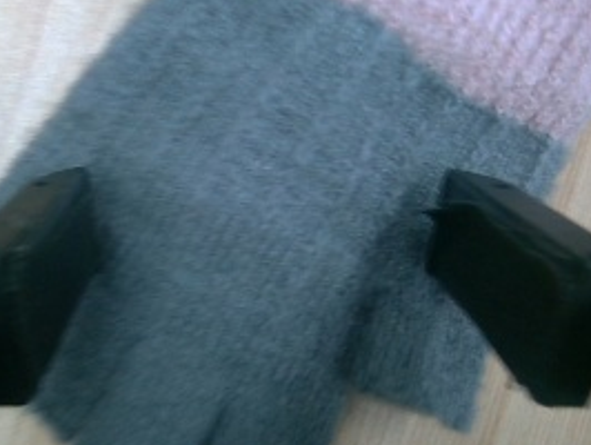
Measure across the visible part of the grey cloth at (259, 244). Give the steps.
Actual span ≈ 12.4 cm
Endpoints: (80, 82), (460, 427)
Apparent span = √((460 − 80)² + (427 − 82)²) = 513 px
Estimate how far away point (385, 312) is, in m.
0.101
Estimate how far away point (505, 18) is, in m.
0.130
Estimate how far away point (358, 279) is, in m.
0.101
